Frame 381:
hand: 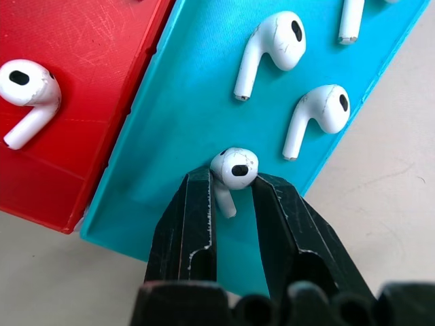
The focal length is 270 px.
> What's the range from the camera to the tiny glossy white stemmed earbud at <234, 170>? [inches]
about 3.6in
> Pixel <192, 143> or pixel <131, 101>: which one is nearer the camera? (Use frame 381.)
pixel <131, 101>
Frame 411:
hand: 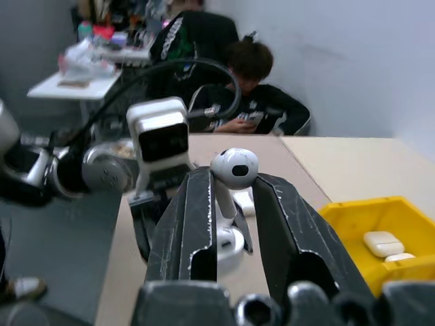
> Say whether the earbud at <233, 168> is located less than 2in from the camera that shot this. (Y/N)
N
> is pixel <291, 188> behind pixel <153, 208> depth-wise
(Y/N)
N
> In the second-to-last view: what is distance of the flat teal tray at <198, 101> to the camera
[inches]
about 3.9in
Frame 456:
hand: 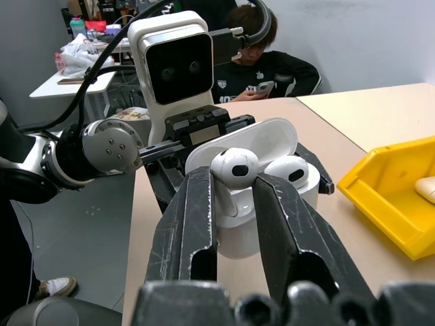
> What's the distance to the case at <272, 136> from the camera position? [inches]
about 4.6in
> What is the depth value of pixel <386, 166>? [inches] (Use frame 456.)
about 12.8in
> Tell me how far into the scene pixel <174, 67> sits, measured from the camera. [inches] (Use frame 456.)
about 6.2in
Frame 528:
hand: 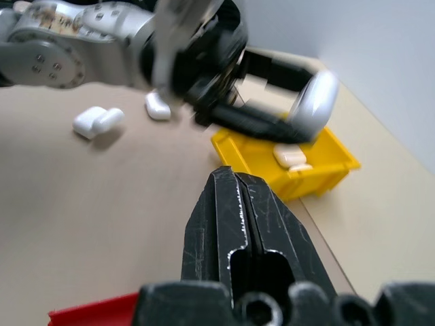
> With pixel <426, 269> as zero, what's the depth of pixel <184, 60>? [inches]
about -7.4in
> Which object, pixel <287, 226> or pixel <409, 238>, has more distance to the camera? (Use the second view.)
pixel <409, 238>
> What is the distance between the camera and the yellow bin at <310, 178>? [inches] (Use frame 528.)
about 13.0in
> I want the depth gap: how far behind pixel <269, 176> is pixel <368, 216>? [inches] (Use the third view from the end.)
about 12.3in
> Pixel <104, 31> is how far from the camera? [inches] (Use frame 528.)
about 7.9in
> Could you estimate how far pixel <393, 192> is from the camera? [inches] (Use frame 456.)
about 13.8in
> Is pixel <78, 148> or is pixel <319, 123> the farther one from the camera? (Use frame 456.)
pixel <319, 123>
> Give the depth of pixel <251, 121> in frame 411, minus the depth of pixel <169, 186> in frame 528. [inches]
34.2in
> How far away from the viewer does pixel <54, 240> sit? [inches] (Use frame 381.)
about 3.9in
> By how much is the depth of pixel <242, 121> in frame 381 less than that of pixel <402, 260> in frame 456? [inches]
6.5in
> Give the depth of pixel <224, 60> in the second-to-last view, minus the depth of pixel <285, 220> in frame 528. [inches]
4.7in
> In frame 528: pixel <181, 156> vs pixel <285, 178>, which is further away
pixel <181, 156>
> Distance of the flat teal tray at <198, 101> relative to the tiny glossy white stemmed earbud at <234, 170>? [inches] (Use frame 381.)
about 1.1in
